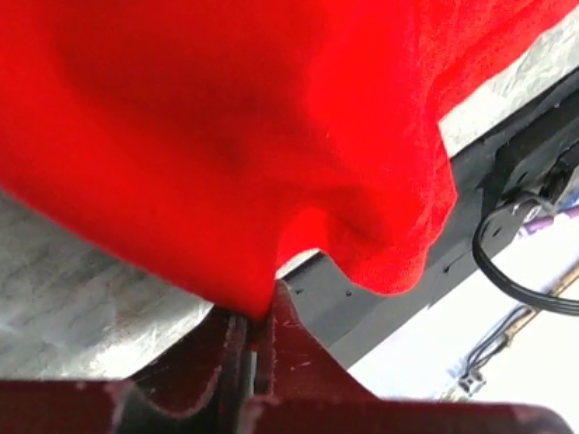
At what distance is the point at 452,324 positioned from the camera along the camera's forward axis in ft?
1.246

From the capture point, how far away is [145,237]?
10.3 centimetres

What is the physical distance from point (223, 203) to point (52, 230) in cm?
3.3

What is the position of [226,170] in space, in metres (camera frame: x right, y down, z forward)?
(-0.013, -0.009, 0.110)

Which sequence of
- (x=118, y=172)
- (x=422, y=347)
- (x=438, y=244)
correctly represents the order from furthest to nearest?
(x=422, y=347), (x=438, y=244), (x=118, y=172)

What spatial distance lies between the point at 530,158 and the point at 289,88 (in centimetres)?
14.3

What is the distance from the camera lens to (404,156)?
123 millimetres

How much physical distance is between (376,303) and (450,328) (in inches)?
7.02

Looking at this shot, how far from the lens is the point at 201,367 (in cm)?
8.5

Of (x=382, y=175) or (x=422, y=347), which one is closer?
(x=382, y=175)

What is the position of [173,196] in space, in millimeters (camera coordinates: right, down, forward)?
(-22, -4, 103)

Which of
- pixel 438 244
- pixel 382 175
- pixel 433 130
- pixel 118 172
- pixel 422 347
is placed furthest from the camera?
pixel 422 347

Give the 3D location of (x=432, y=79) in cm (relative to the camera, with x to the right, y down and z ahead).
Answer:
(3.5, -3.4, 13.6)

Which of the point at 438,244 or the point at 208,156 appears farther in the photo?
the point at 438,244

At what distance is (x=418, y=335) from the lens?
1.084 ft

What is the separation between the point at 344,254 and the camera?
150 millimetres

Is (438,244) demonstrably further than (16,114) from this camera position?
Yes

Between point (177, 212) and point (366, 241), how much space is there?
5.9 centimetres

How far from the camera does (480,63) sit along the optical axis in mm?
146

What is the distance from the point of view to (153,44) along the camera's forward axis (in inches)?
3.25

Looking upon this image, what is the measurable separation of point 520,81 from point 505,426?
6.71 inches

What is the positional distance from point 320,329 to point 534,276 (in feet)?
1.137

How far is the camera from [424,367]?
428 mm
